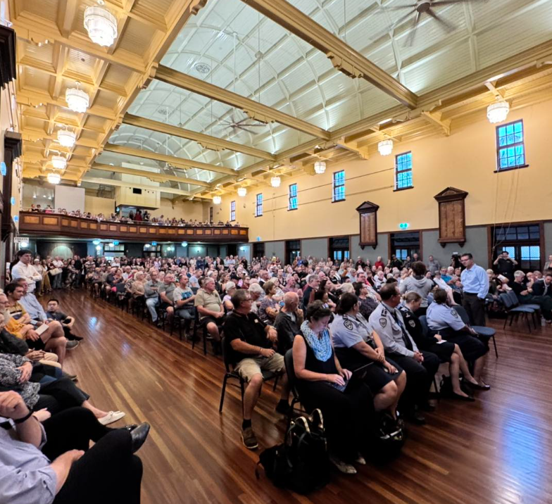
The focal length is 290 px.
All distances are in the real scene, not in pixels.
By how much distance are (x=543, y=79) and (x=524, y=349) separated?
8026mm

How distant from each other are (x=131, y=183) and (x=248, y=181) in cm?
908

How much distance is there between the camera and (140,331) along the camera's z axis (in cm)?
565

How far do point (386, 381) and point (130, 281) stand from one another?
7.34m

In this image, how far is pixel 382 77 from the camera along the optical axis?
7.83 metres

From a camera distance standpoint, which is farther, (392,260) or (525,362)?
(392,260)

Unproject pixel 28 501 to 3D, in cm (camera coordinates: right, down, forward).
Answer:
(-82, 83, 97)

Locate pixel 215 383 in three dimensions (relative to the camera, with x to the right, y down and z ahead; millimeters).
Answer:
(-699, 1508, 3336)

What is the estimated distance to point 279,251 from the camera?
54.9 feet

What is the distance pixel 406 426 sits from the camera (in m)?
2.48

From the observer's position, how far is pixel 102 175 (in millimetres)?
22031

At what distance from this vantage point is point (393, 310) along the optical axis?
279 centimetres

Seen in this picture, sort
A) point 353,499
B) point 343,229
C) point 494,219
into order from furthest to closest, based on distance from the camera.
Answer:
1. point 343,229
2. point 494,219
3. point 353,499

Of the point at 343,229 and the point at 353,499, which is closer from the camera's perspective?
the point at 353,499

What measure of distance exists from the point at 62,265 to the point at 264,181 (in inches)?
435

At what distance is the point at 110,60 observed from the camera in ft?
22.0

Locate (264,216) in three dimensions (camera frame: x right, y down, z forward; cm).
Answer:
(-71, -219, 1786)

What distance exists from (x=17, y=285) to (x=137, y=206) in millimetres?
20325

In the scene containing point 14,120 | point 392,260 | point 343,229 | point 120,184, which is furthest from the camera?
point 120,184

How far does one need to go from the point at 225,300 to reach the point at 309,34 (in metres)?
5.72

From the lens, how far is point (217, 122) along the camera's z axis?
14234mm

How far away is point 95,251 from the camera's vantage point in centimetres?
1852
